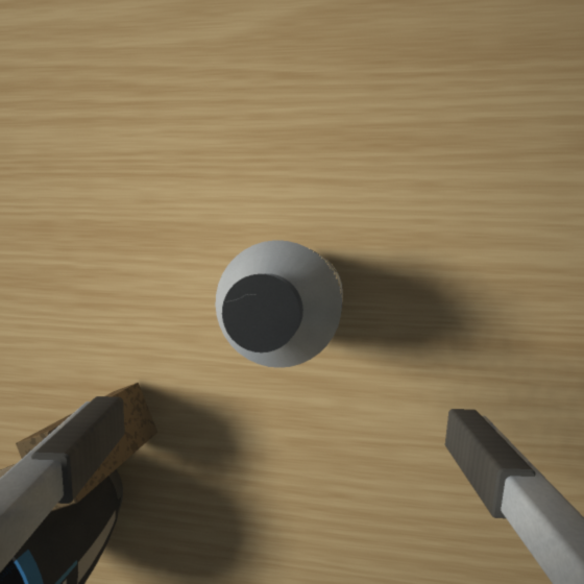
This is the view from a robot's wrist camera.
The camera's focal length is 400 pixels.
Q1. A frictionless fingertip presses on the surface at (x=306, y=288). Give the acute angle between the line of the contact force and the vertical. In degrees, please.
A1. 55 degrees

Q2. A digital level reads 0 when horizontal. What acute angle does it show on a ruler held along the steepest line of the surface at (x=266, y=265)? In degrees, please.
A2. 55 degrees

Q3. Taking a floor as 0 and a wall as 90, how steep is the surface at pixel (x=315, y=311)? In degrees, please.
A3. 55 degrees

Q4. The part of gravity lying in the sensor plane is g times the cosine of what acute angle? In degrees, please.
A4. 82 degrees

